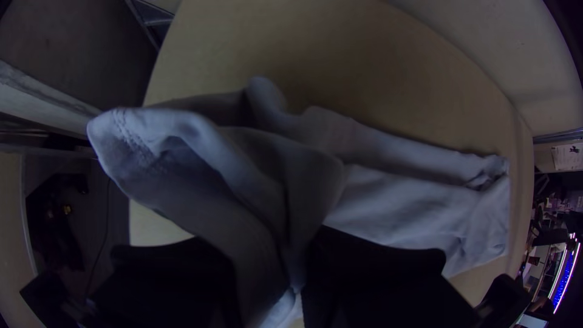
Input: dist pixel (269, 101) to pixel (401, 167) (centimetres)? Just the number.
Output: 14.5
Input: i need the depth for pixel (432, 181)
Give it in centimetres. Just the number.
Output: 19.5
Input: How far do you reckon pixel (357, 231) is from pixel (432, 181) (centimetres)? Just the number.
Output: 11.6
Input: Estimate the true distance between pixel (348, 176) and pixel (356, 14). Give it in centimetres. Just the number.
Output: 20.7
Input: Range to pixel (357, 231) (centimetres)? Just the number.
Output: 17.6
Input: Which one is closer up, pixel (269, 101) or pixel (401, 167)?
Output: pixel (269, 101)
